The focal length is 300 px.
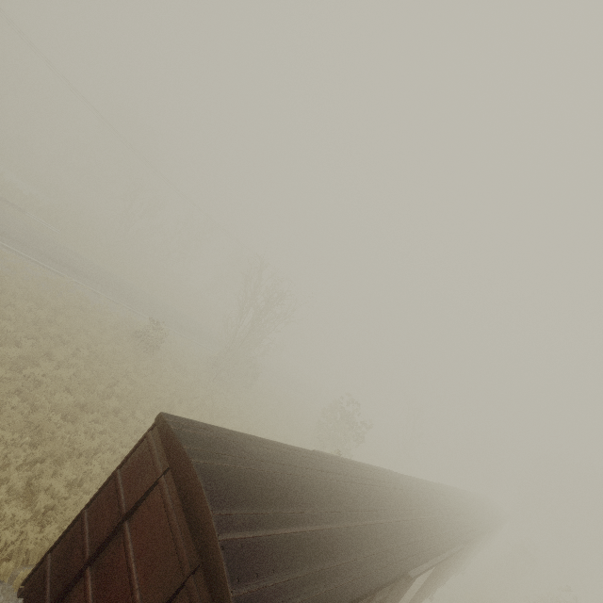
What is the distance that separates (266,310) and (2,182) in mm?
25184

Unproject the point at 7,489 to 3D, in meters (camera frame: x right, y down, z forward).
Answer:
(-7.17, 4.58, 7.34)

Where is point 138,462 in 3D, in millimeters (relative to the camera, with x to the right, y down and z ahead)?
(-2750, 2718, 5102)

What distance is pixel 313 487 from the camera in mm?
6406

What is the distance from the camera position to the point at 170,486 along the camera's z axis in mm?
4473

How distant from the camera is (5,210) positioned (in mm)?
23953

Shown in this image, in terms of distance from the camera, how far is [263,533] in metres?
4.18

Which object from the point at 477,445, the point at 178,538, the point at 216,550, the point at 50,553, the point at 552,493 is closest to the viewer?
the point at 216,550

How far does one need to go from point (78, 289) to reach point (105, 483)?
19.8 meters

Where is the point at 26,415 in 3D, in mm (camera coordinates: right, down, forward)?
(-8839, 3684, 9703)

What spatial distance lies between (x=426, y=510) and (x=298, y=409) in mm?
21415

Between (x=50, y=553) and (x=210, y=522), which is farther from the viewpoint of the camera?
(x=50, y=553)

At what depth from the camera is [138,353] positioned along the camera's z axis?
62.3ft

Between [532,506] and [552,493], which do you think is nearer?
[532,506]

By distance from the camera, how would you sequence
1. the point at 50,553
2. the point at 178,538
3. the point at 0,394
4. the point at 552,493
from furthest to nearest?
the point at 552,493, the point at 0,394, the point at 50,553, the point at 178,538

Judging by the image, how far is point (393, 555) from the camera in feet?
22.1

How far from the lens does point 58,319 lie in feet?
50.0

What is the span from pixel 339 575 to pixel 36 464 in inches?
375

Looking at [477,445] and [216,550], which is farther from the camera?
[477,445]
